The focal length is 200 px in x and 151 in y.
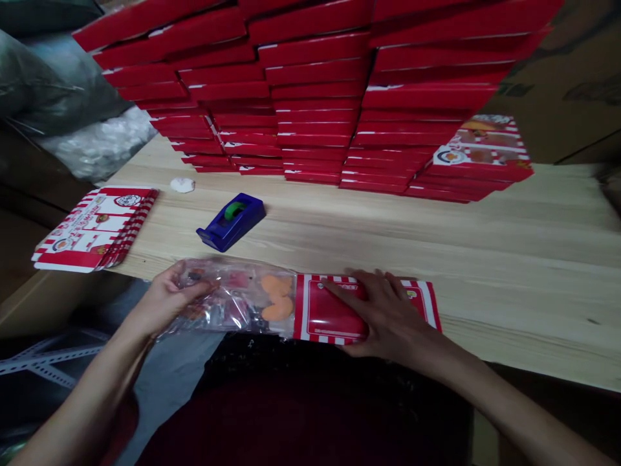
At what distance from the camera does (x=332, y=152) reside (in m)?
0.422

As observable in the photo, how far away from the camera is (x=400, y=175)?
1.457ft

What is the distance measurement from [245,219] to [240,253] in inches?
3.63

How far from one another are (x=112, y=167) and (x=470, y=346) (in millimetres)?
1178

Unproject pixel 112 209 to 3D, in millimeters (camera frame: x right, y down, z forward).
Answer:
(-437, -70, 370)

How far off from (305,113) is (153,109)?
0.284m

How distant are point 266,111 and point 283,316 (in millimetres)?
445

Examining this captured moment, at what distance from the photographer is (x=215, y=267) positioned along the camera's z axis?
31.9 centimetres

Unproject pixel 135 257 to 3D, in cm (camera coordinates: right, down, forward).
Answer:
(-36.6, 6.9, 36.1)

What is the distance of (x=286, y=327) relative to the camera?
310 millimetres

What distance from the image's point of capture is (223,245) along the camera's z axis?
14.72 inches

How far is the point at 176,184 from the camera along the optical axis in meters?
0.470

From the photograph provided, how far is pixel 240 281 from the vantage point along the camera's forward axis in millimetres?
311

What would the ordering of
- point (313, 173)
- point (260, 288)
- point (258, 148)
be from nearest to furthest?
point (260, 288) → point (258, 148) → point (313, 173)

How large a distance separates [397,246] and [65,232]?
67.1 cm

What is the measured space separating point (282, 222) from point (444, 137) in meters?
0.300

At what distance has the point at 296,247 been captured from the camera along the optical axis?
16.05 inches

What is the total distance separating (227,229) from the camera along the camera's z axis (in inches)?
14.84

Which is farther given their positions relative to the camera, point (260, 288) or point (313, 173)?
point (313, 173)

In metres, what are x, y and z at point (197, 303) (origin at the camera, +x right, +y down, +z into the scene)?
(-0.161, 0.135, 0.265)

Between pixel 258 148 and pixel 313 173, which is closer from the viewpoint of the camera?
pixel 258 148

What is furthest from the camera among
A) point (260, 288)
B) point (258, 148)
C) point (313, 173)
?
point (313, 173)
